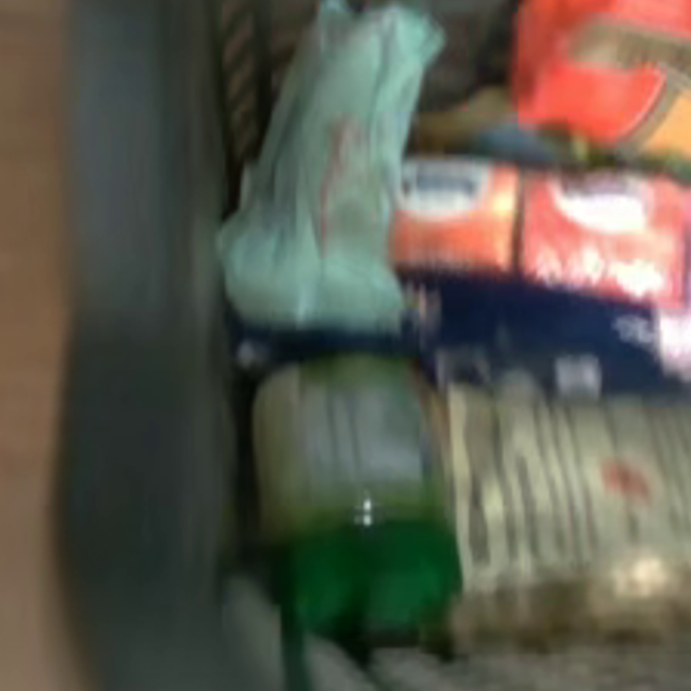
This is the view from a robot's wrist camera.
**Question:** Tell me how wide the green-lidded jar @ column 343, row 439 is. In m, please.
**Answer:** 0.062 meters

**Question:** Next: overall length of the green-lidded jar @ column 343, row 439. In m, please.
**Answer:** 0.093 meters

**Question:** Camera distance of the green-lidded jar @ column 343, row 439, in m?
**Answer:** 0.336 meters

